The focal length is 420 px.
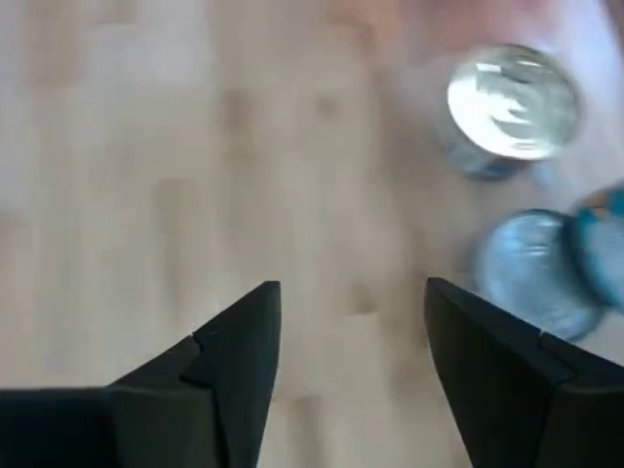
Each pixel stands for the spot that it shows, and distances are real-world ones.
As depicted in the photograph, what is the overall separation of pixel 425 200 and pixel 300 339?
0.129m

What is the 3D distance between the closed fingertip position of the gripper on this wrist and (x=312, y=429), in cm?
18.2

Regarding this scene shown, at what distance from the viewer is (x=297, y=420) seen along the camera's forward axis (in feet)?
0.851

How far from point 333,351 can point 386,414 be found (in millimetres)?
50

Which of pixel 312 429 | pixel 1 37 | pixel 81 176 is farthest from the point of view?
pixel 1 37

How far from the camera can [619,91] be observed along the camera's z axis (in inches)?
13.04

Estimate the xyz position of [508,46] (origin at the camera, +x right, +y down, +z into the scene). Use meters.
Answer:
(0.134, -0.128, 0.282)

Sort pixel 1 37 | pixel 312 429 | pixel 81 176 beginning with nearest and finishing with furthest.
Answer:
pixel 312 429, pixel 81 176, pixel 1 37

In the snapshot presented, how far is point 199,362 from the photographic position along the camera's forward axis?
65 millimetres

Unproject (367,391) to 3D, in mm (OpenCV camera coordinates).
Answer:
(35, 99, 266)

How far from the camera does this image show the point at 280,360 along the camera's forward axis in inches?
10.52

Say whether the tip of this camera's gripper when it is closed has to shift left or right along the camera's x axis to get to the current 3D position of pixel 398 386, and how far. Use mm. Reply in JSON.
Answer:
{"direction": "right", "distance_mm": 42}

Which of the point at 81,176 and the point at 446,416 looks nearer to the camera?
the point at 446,416

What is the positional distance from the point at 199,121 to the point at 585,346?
12.13 inches

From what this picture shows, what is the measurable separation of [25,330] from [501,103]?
33.2 centimetres

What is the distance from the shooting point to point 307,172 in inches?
11.73

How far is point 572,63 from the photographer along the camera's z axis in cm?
33.5

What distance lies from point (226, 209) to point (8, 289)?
143 mm

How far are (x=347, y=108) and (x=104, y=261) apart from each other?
0.198 m

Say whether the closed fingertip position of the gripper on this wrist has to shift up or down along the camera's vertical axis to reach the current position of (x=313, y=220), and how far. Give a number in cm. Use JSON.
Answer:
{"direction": "up", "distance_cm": 2.7}

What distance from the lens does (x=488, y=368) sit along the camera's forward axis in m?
0.074

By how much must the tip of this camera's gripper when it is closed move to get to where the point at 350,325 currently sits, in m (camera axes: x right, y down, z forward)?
(0.012, 0.042, 0.166)

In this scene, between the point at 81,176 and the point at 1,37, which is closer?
the point at 81,176

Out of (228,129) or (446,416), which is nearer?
(446,416)

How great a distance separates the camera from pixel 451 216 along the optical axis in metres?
0.297

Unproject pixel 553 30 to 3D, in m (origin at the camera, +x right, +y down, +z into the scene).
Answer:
(0.199, -0.168, 0.341)

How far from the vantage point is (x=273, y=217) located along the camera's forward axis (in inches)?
11.36
